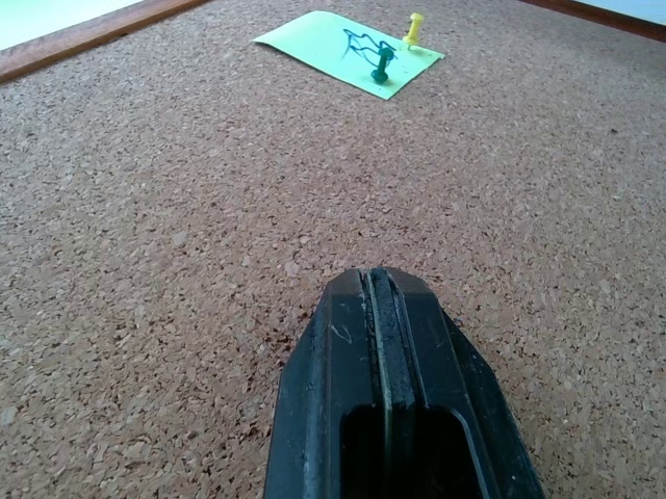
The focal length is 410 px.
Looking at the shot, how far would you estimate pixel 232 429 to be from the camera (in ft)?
0.278

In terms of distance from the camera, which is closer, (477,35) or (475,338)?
(475,338)

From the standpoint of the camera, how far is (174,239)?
114 mm

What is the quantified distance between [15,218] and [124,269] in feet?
0.129

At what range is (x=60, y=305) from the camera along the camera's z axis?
0.325 ft

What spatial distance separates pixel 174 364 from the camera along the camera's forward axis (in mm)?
92

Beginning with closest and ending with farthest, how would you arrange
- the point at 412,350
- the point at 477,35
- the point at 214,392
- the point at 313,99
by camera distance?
the point at 412,350 < the point at 214,392 < the point at 313,99 < the point at 477,35

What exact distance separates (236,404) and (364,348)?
37 millimetres

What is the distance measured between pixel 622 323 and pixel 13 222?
0.172 metres

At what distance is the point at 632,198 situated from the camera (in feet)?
0.463

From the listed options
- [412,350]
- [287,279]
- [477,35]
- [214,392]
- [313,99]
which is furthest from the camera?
[477,35]

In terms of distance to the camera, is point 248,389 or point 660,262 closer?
point 248,389

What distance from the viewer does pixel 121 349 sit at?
0.306 feet

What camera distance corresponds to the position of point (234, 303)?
0.339 feet

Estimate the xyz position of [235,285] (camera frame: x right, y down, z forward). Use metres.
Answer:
(-0.025, 0.008, 0.107)

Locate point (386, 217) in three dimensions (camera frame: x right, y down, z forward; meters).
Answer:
(0.017, -0.011, 0.126)

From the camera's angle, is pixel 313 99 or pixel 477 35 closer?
pixel 313 99

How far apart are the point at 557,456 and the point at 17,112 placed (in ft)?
0.648

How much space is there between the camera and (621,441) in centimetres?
8.9

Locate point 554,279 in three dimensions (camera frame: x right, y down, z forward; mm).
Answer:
(64, 7, 116)

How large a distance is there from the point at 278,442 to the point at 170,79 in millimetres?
157

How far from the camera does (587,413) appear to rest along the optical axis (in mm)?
93

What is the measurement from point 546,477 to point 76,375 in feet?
0.339
